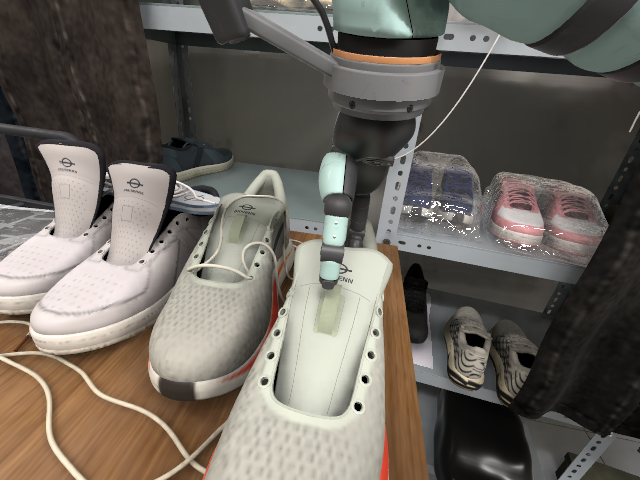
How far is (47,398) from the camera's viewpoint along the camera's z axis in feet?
0.841

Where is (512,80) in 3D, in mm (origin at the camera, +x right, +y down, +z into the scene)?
(529, -438, 848)

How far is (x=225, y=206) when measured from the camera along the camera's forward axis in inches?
14.56

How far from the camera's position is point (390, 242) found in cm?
64.3

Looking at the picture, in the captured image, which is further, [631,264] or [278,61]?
[278,61]

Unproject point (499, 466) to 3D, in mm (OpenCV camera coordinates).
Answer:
(488, 616, 840)

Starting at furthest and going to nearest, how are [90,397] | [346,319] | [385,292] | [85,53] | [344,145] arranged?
[85,53], [385,292], [90,397], [346,319], [344,145]

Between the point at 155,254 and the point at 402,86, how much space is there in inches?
12.24

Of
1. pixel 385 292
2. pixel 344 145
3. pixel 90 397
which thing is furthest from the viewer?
pixel 385 292

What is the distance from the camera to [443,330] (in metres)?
0.911

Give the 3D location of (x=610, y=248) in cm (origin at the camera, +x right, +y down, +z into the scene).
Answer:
(43.3, 1.3, 46.0)

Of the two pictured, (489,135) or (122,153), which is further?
(489,135)

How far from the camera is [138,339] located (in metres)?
0.323

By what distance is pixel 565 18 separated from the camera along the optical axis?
12.9cm

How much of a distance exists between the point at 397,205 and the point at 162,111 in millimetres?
907

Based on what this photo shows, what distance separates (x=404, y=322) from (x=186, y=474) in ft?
0.863

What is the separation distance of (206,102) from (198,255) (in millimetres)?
875

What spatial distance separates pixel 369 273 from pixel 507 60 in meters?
0.826

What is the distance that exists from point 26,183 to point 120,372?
2.307 ft

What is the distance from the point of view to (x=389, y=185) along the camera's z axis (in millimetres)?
594

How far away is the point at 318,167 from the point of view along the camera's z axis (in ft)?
3.445

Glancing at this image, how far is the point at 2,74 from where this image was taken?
21.50 inches

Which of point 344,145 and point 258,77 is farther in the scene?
point 258,77
